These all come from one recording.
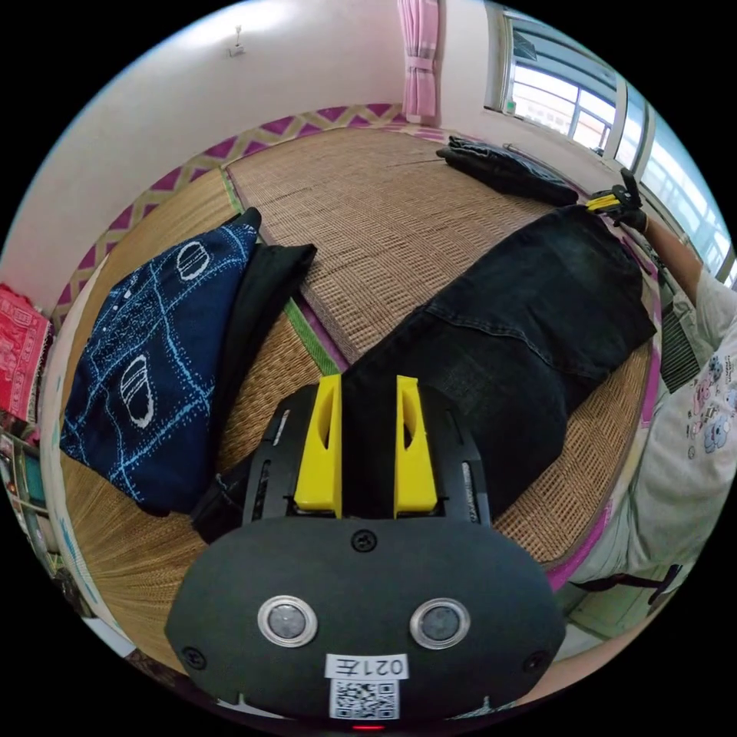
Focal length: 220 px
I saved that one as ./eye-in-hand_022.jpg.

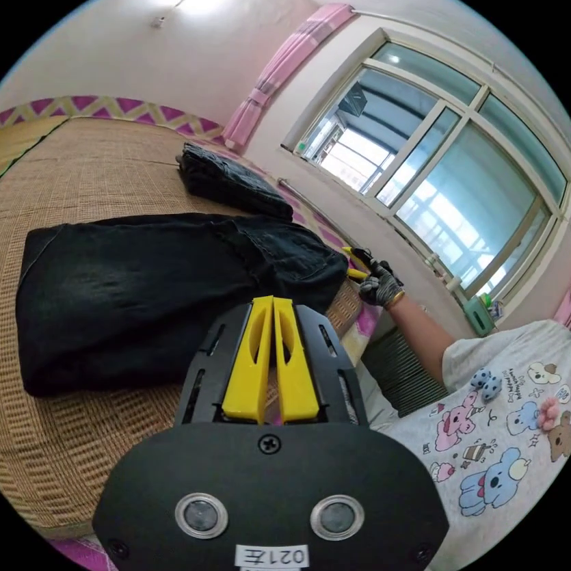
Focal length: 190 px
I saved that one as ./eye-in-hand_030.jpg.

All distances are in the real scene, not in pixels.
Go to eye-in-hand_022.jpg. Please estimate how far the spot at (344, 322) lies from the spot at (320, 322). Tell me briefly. Approximately 0.028 m.
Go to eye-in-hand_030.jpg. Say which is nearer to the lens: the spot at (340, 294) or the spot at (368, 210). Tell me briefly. The spot at (340, 294) is closer.
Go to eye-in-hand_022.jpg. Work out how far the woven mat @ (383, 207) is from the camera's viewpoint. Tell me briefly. It's roughly 0.343 m from the lens.
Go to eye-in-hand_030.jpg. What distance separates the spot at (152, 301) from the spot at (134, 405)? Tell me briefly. Approximately 0.108 m.
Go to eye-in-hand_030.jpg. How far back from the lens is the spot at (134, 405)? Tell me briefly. Estimated at 0.117 m.
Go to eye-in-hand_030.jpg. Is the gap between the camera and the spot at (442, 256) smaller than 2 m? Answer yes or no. Yes.
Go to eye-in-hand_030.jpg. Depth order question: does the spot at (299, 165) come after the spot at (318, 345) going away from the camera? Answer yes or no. Yes.
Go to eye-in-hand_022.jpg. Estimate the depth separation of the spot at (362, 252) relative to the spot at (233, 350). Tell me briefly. The gap is 0.096 m.
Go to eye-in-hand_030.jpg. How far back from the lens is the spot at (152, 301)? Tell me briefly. About 0.177 m.
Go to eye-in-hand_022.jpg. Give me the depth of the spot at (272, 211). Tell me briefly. 0.363 m from the camera.
